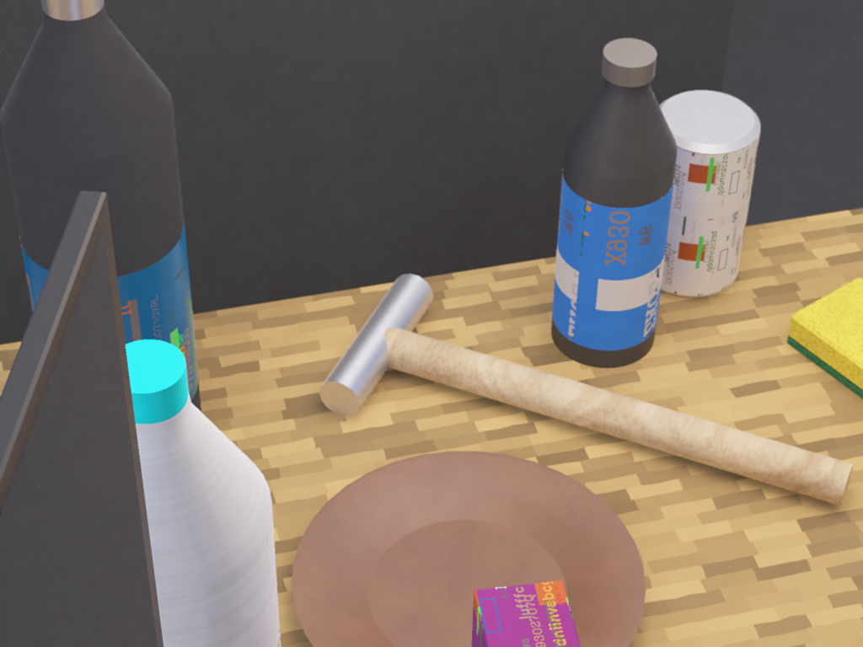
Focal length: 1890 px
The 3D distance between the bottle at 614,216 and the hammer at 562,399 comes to 114mm.
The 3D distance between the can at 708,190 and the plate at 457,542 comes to 278mm.
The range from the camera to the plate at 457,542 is 1055mm.
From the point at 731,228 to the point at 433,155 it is 425mm.
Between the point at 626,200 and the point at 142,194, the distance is 287mm.
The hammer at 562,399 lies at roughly 1119mm from the camera.
